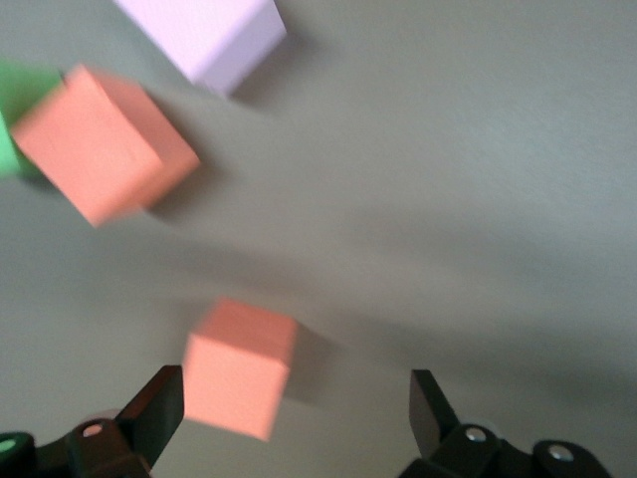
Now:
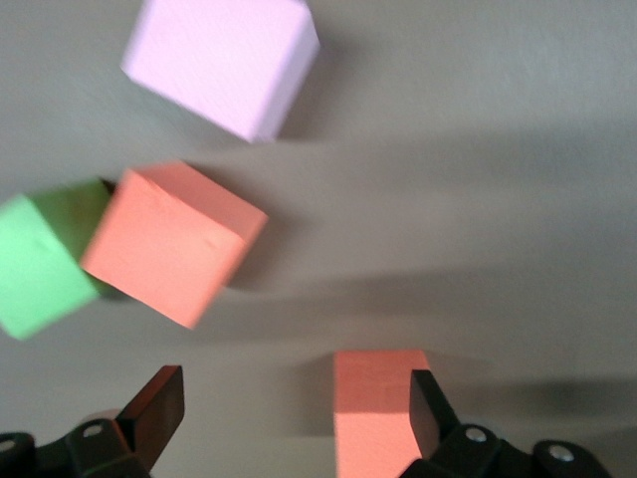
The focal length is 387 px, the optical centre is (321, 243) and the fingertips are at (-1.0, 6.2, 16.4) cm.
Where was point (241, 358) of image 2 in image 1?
[134, 273]
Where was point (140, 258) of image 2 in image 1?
[67, 145]
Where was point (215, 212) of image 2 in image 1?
[147, 132]
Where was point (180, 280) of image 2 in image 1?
[96, 176]
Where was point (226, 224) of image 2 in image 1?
[152, 144]
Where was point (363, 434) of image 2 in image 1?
[216, 364]
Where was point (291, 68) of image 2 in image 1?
[246, 37]
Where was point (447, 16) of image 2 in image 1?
[393, 47]
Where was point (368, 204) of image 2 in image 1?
[288, 179]
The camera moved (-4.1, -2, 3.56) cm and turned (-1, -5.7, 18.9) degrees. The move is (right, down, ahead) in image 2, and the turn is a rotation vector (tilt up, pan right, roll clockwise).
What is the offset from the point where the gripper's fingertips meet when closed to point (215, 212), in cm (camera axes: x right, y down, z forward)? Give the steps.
In image 1: (147, 132)
Lens distortion: small
Without the rotation = (147, 132) rotated by (1, 5.7, -18.9) degrees = (164, 184)
Shift in x = 164 - 215 = -51 px
Pixels from centre = 164 - 321 = -157 px
Depth = (focal length * move right - pixels from centre * move ahead) / shift = (387 * (-4.1) - (-157) * 3.56) / (-51) = (-1586.7 - (-558.92)) / (-51) = -1027.78 / (-51) = 20.2 cm
Right of the camera = (x - centre x) * depth / focal length = (215 - 321) * 20.2 / 387 = -5.5 cm
Down from the camera = (y - centre y) * depth / focal length = (212 - 243) * 20.2 / 387 = -1.6 cm
Offset = (right, down, depth) - fingertips = (-5.5, -1.6, 20.2) - (-1.0, 6.2, 16.4) = (-4.5, -7.8, 3.8) cm
Is that point where the fingertips would close? no
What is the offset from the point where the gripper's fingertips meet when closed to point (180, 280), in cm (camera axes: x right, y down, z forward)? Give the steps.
In image 1: (96, 176)
Lens distortion: small
Without the rotation = (96, 176) rotated by (1, 5.7, -18.9) degrees = (134, 239)
Shift in x = 134 - 180 = -46 px
Pixels from centre = 134 - 321 = -187 px
Depth = (focal length * move right - pixels from centre * move ahead) / shift = (387 * (-4.1) - (-187) * 3.56) / (-46) = (-1586.7 - (-665.72)) / (-46) = -920.98 / (-46) = 20.0 cm
Right of the camera = (x - centre x) * depth / focal length = (180 - 321) * 20.0 / 387 = -7.3 cm
Down from the camera = (y - centre y) * depth / focal length = (280 - 243) * 20.0 / 387 = 1.9 cm
Offset = (right, down, depth) - fingertips = (-7.3, 1.9, 20.0) - (-1.0, 6.2, 16.4) = (-6.3, -4.3, 3.6) cm
Is that point where the fingertips would close? no
